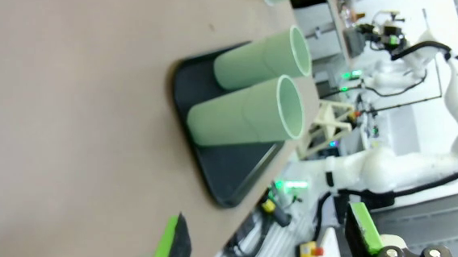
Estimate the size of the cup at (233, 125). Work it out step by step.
Actual size ~ 17.1 cm
Opposite edges: (193, 139), (302, 103)
Apparent size = sqrt((302 - 193)**2 + (139 - 103)**2) = 115 px
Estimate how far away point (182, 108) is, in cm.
44.5
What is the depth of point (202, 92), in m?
0.491
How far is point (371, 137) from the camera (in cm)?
248.9
